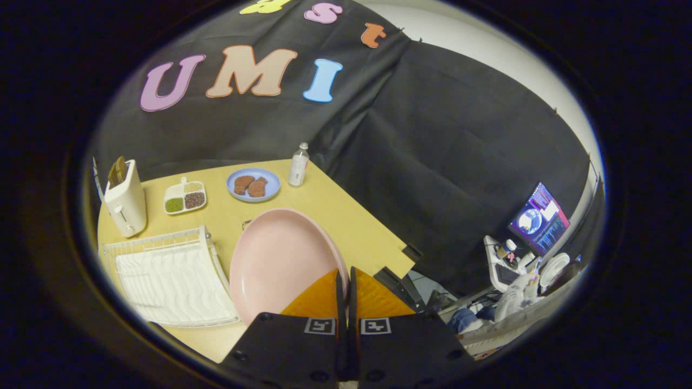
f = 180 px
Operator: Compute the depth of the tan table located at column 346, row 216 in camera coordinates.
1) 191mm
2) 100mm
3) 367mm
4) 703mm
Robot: 4)
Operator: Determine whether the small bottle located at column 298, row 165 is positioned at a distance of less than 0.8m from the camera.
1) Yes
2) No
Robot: 1)
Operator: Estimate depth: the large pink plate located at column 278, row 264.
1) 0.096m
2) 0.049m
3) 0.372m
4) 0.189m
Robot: 4)
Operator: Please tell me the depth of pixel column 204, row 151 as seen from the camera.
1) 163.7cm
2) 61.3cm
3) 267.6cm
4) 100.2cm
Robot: 2)
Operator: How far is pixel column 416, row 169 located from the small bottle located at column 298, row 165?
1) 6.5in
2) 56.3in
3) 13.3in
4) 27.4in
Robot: 4)
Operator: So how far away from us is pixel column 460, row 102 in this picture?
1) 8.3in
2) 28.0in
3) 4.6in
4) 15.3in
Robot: 2)
